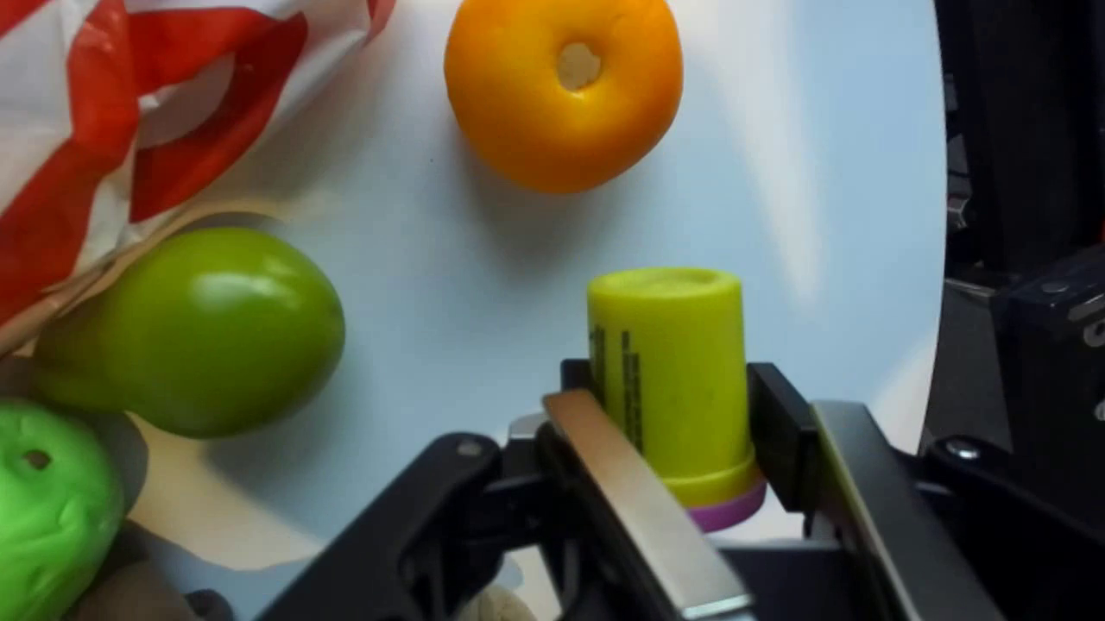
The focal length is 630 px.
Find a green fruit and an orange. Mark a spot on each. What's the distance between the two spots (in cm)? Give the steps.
Green fruit: at (201, 348), depth ≈ 18.0 cm
Orange: at (562, 65), depth ≈ 18.2 cm
Gap across the image ≈ 13.1 cm
Depth gap = 18.2 − 18.0 = 0.2 cm
Straight-line distance = √(gap across the image² + depth gap²) = √(13.1² + 0.2²) = 13.1 cm
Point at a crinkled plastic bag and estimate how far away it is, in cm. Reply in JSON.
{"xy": [151, 83], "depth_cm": 17.0}
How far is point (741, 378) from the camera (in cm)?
13.6
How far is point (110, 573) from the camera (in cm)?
23.9
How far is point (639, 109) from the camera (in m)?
0.187
